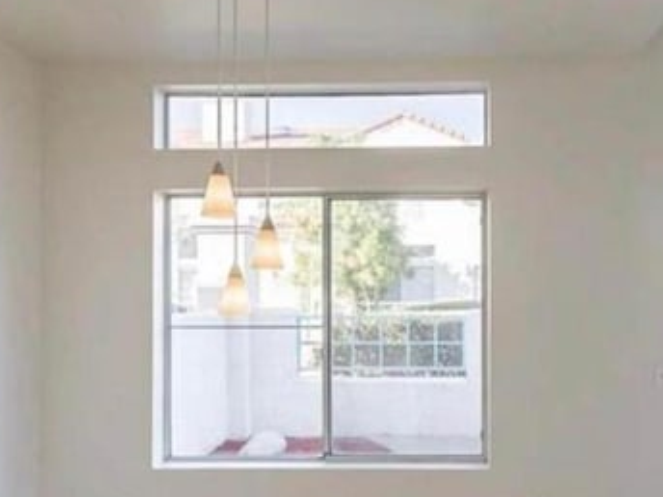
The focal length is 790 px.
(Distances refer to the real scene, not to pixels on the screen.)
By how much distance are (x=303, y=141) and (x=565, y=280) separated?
1.69 metres

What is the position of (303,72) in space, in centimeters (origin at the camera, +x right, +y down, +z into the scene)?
(-15, -99, 458)

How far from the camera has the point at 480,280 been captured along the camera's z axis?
4.51 meters

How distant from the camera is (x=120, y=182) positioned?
4.67 m

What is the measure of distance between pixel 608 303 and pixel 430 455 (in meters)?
1.33

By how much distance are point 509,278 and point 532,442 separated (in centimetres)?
92

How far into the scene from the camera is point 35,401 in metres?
4.61

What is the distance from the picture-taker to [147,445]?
180 inches

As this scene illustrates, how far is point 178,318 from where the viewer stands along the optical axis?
4791mm

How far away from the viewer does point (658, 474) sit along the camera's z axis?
13.6 feet

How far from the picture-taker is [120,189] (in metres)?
4.66

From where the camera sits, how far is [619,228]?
13.9 feet

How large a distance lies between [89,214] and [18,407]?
1.11m

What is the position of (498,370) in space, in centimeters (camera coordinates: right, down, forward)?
(92, 68, 431)

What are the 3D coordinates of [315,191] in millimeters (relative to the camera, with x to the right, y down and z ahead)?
(-85, -320, 4583)

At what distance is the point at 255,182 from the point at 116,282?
0.96 metres

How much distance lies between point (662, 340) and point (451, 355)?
118cm

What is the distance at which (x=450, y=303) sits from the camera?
4545 mm
